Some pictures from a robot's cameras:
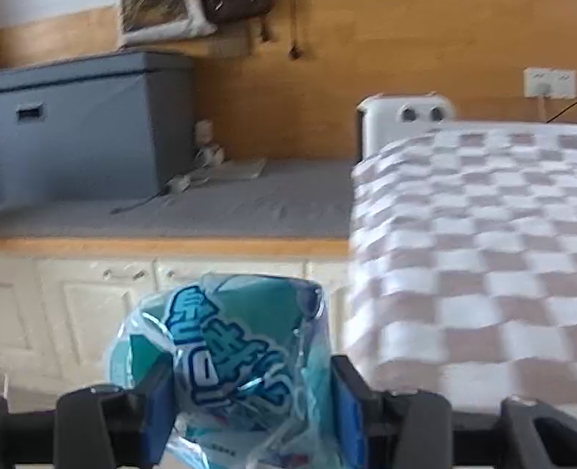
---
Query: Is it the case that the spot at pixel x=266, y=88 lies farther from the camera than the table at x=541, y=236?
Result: yes
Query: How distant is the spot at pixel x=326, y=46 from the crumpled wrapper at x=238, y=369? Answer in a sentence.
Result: Going straight from the crumpled wrapper at x=238, y=369 to the spot at pixel x=326, y=46 covers 5.0 feet.
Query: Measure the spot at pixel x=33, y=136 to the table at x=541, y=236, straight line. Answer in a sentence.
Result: The distance from the spot at pixel x=33, y=136 to the table at x=541, y=236 is 4.4 feet.
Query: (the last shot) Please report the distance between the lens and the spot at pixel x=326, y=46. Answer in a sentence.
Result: The distance from the camera to the spot at pixel x=326, y=46 is 5.1 feet.
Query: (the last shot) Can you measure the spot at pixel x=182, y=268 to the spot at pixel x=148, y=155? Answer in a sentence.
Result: Going straight from the spot at pixel x=182, y=268 to the spot at pixel x=148, y=155 covers 1.1 feet.
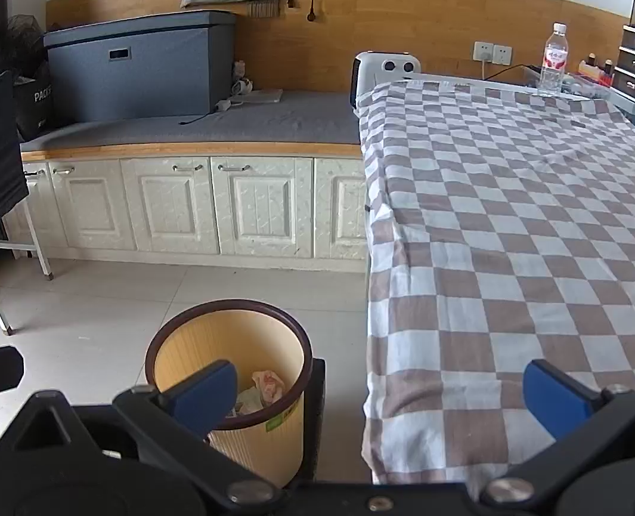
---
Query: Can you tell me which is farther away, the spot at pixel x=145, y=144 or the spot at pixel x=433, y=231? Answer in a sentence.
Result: Comparing the spot at pixel x=145, y=144 with the spot at pixel x=433, y=231, the object at greater depth is the spot at pixel x=145, y=144.
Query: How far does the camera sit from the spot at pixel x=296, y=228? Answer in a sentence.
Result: Looking through the camera, the spot at pixel x=296, y=228 is about 5.0 feet away.
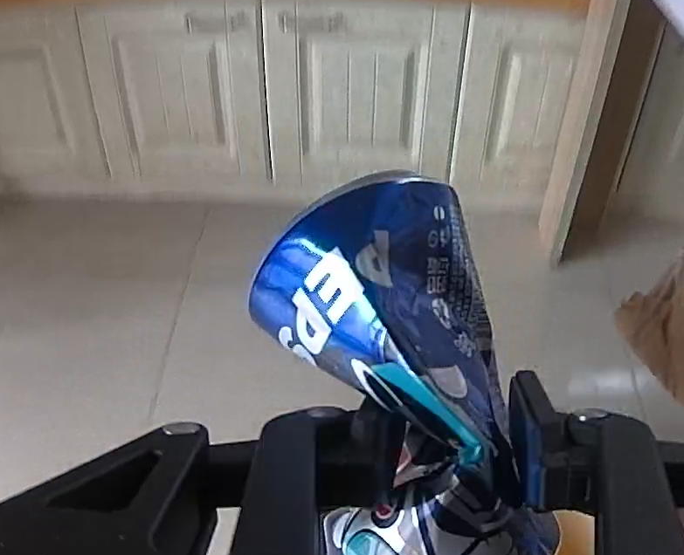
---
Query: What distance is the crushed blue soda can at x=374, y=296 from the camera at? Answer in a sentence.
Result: The crushed blue soda can at x=374, y=296 sits 0.4 feet from the camera.
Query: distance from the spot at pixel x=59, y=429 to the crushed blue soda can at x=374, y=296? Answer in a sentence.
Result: As the crow flies, the spot at pixel x=59, y=429 to the crushed blue soda can at x=374, y=296 is 3.3 feet.
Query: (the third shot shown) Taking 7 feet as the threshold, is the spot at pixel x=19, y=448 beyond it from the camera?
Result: no
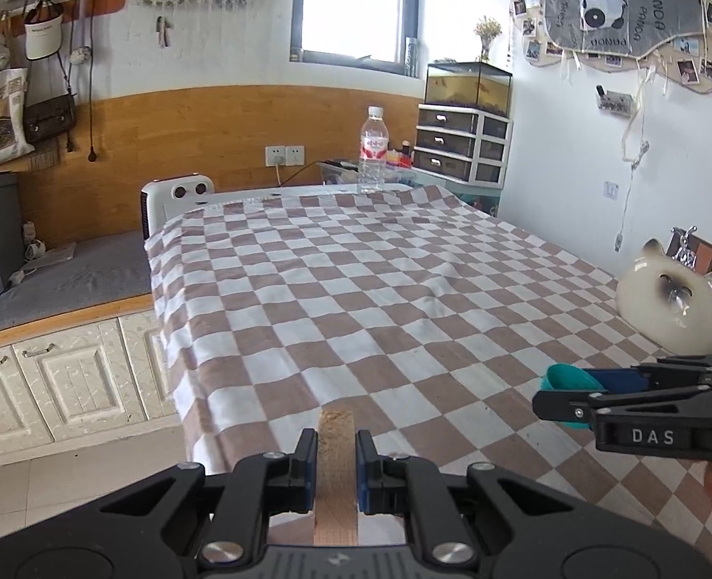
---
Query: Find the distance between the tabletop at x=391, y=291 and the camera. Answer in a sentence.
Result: The tabletop at x=391, y=291 has a depth from the camera of 1.4 feet.
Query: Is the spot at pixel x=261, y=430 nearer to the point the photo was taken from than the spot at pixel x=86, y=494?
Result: yes
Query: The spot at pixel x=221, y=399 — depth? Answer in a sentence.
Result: From the lens, the spot at pixel x=221, y=399 is about 0.8 feet away.
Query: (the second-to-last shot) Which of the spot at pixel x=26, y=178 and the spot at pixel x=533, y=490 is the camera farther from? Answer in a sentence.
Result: Of the spot at pixel x=26, y=178 and the spot at pixel x=533, y=490, the one with the larger depth is the spot at pixel x=26, y=178.
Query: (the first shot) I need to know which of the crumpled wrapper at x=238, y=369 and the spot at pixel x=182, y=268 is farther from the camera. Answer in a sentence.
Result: Of the crumpled wrapper at x=238, y=369 and the spot at pixel x=182, y=268, the more remote from the camera is the spot at pixel x=182, y=268.
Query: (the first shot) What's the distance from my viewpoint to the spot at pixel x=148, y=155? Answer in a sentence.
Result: The z-distance from the camera to the spot at pixel x=148, y=155 is 4.4 feet.
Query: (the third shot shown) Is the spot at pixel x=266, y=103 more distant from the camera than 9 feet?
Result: no
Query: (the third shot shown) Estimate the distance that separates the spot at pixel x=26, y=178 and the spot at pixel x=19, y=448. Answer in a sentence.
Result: A straight line from the spot at pixel x=26, y=178 to the spot at pixel x=19, y=448 would be 2.1 feet long.
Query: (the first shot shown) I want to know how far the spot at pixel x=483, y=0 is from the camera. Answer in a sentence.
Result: From where the picture was taken, the spot at pixel x=483, y=0 is about 4.7 feet away.
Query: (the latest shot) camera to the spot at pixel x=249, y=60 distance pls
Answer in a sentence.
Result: From the lens, the spot at pixel x=249, y=60 is about 4.3 feet away.
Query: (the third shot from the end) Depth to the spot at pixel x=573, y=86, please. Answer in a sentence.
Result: The distance between the lens and the spot at pixel x=573, y=86 is 4.7 feet.
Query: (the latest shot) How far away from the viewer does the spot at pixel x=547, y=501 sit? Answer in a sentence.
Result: Measured from the camera, the spot at pixel x=547, y=501 is 0.2 feet away.
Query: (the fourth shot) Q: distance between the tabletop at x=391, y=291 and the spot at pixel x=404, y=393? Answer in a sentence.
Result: The distance from the tabletop at x=391, y=291 to the spot at pixel x=404, y=393 is 0.6 feet.
